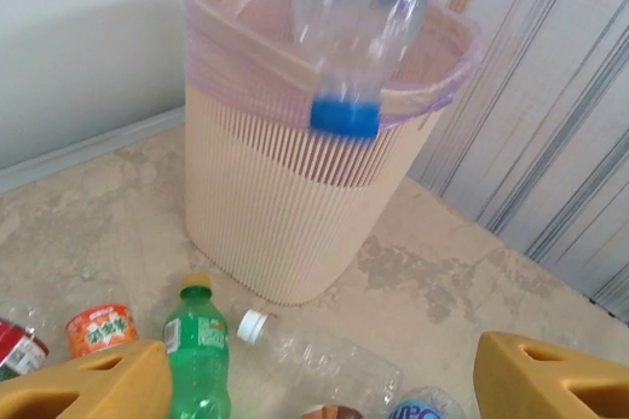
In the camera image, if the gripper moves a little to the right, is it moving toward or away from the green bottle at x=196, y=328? away from
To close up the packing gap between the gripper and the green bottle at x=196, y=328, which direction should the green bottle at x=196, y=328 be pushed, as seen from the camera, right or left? right
